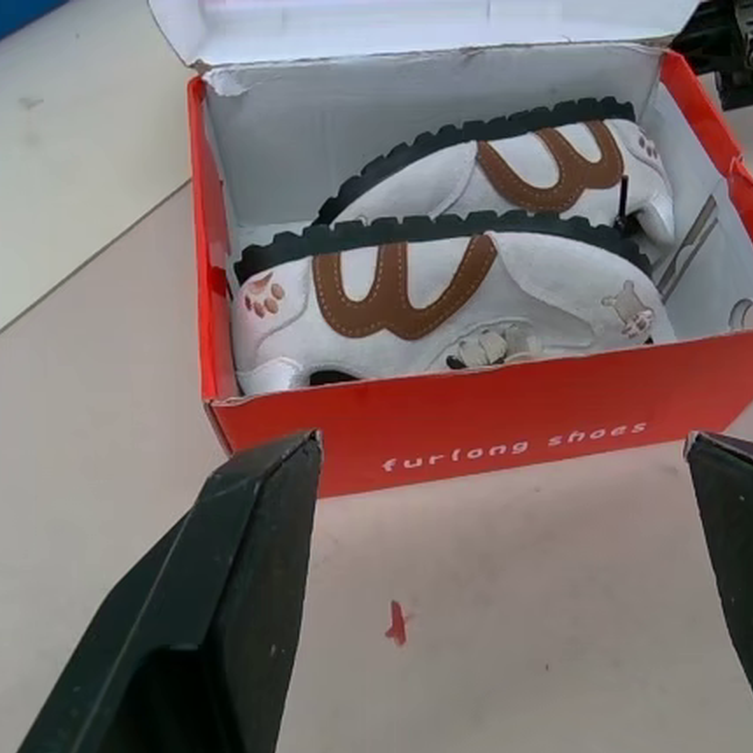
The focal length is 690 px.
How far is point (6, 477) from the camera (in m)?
0.26
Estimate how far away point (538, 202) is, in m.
0.27
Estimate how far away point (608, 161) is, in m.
0.27
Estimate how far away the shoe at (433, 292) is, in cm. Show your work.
Physical size ≈ 14.6 cm
Opposite edges: (231, 317), (648, 266)
Size in the image = √((648 − 231)² + (317 − 266)²) = 420 px
Depth = focal length × physical size / size in the image = 690 × 14.6 / 420 = 24.0 cm
